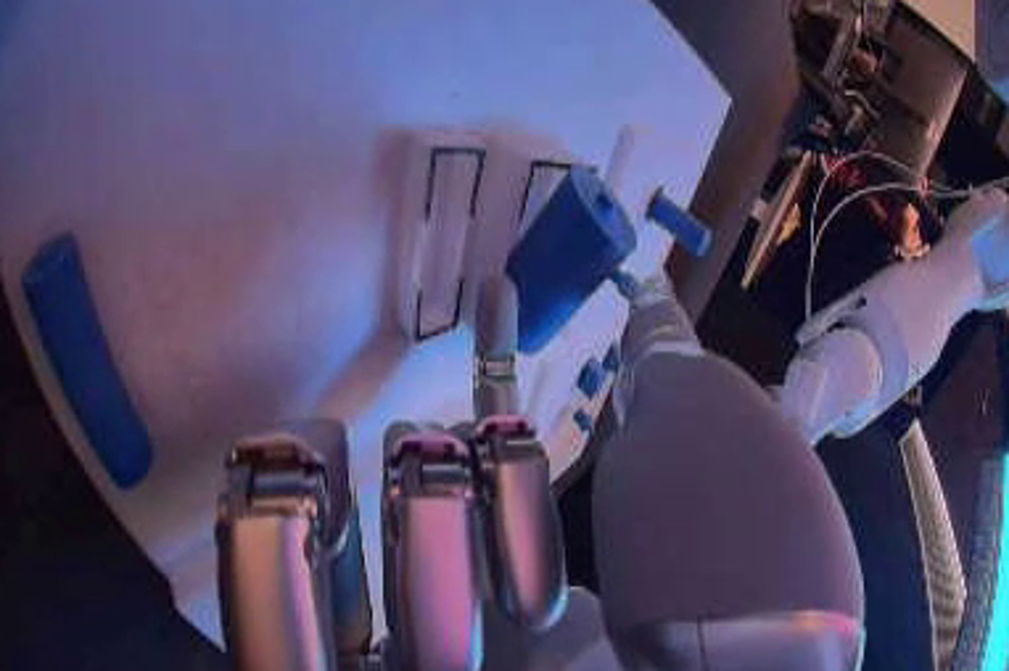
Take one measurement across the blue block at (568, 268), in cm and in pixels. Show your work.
Actual size ≈ 3.0 cm
Endpoints: (523, 233), (596, 290)
Size in pixels = √((596 - 523)² + (290 - 233)²) = 93 px
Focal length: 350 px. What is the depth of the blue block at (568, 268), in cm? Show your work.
Distance = focal length × actual size / size in pixels = 350 × 3.0 / 93 = 11.3 cm
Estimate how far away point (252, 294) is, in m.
0.072
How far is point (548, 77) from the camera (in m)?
0.111
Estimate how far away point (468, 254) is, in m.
0.115
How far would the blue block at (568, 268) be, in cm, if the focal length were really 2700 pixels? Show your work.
Distance = focal length × actual size / size in pixels = 2700 × 3.0 / 93 = 87.1 cm
